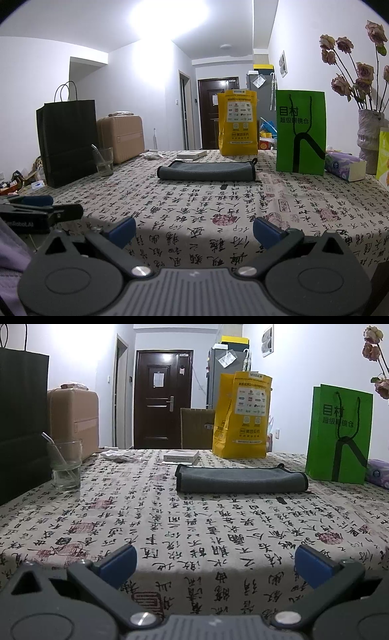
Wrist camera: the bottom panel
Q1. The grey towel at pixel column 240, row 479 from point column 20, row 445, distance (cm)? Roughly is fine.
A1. 49 cm.

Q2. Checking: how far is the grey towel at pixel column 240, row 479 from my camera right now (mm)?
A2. 513 mm.

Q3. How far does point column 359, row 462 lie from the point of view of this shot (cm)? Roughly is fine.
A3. 59 cm.

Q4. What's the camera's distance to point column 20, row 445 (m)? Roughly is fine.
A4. 0.45 m.

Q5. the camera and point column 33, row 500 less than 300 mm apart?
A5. No.

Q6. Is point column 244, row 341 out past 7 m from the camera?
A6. No.

